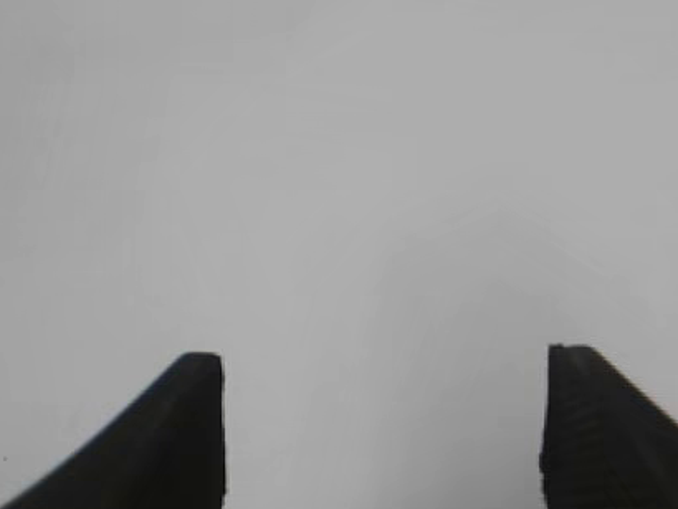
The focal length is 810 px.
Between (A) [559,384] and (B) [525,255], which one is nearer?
(A) [559,384]

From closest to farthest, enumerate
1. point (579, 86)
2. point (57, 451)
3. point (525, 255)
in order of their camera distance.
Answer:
point (57, 451) < point (525, 255) < point (579, 86)

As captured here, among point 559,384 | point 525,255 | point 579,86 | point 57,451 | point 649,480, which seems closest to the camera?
point 649,480

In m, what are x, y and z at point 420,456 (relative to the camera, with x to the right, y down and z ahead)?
(0.037, 0.091, 0.367)

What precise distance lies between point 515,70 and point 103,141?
25.5 centimetres

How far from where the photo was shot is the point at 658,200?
0.444 m

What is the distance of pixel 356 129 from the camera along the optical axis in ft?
1.588

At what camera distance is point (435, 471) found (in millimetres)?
363

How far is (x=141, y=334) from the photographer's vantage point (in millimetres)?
410

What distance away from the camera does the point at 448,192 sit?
0.453 meters

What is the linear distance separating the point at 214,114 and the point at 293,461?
0.225 m

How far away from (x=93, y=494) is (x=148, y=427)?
0.013 m

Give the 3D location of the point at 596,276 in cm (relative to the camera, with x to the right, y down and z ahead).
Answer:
(13.5, 1.2, 41.7)

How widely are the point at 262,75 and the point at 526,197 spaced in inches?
7.30

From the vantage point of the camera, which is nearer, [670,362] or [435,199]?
[670,362]

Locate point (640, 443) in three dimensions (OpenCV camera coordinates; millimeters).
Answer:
(33, 21, 88)

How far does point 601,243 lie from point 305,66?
217 millimetres

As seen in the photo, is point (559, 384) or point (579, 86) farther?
point (579, 86)

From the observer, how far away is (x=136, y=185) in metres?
0.466

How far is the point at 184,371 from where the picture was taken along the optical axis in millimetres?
110

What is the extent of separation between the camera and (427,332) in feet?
1.322

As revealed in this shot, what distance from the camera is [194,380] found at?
0.348ft

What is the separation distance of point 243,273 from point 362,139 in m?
0.113
